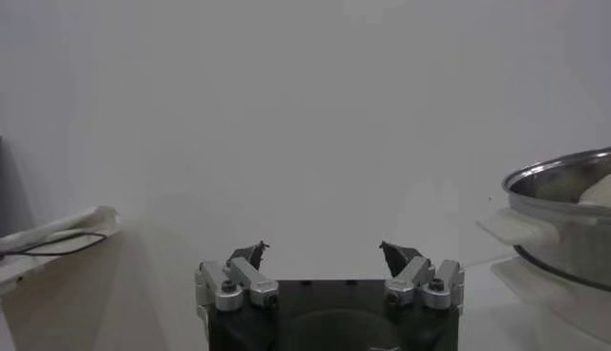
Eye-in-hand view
- Range to point (335, 36)? A rough figure will do.
- 59 cm.
- In this picture, how far from the camera is point (561, 134)? A rough figure will do.
- 61 cm.
- what is distance of point (395, 182) to the camera
A rough figure will do.
- 64 cm.
- How far away from the viewer does point (145, 329) sit? A rough figure will do.
- 70 cm.
- delta depth point (421, 98) vs point (531, 200)? A rough figure will do.
- 30 cm.
- Distance of point (335, 36) relative to point (125, 22)? A rough figure will do.
- 40 cm.
